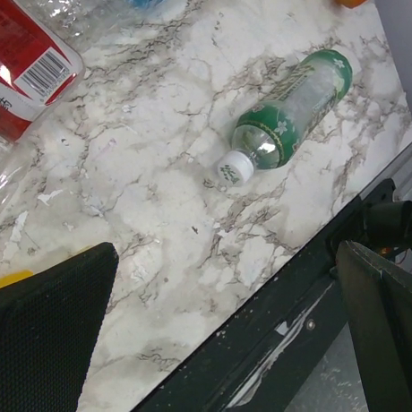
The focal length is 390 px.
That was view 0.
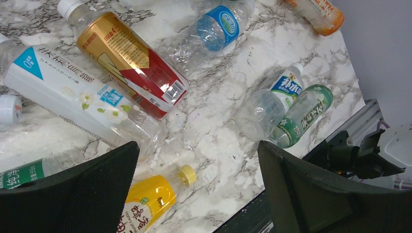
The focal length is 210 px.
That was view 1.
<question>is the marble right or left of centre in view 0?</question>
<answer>Left</answer>
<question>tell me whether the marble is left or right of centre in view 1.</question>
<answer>Right</answer>
